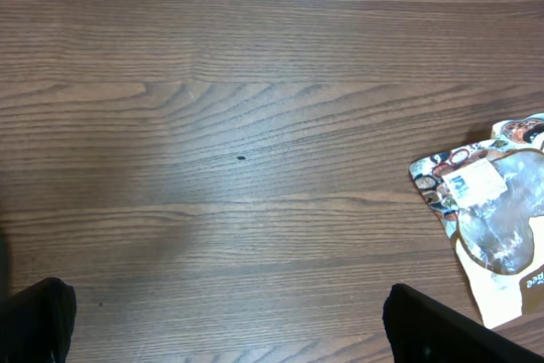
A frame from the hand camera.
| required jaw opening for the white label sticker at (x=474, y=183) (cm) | 5.3 |
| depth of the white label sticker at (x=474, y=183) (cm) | 35.1 |
